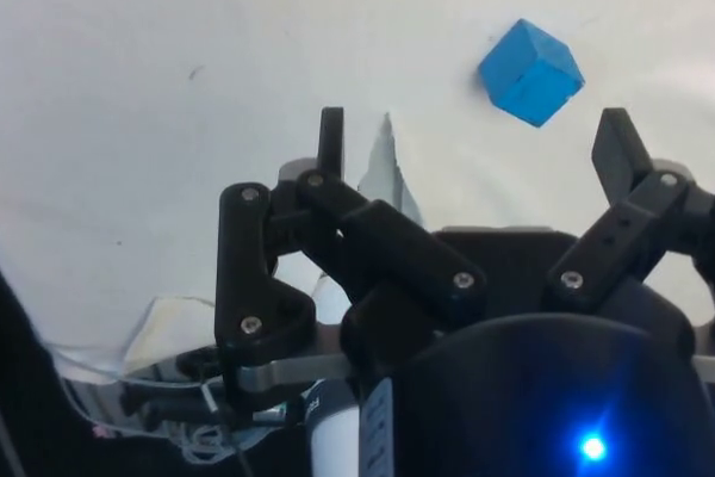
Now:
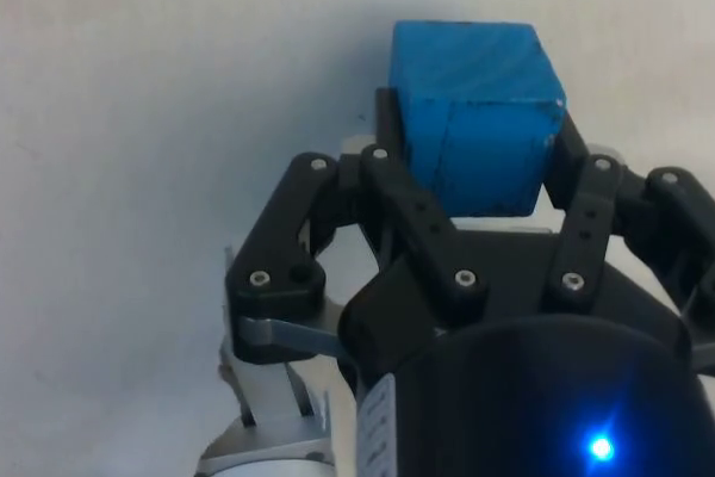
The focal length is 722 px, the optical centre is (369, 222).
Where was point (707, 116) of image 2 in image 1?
[698, 60]
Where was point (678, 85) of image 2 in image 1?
[685, 38]
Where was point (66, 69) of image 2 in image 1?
out of view
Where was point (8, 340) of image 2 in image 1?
[227, 161]
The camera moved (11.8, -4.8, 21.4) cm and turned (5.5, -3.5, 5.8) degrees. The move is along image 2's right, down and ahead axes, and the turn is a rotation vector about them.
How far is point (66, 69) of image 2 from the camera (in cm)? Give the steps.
In image 1: out of view, so can't triangulate
Estimated depth ~ 30.7 cm
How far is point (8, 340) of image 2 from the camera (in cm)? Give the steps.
In image 1: (227, 161)
Lens distortion: small
Corrected for the turn = (227, 161) rotated by (-5.5, 3.5, -5.8) degrees = (271, 243)
Parallax in x = 271 - 8 = 263 px
Pixels from centre = 271 - 369 = -98 px
Depth = (focal length * move right - pixels from centre * move ahead) / parallax = (722 * 11.8 - (-98) * 21.4) / 263 = (8519.6 - (-2097.2)) / 263 = 10616.8 / 263 = 40.4 cm
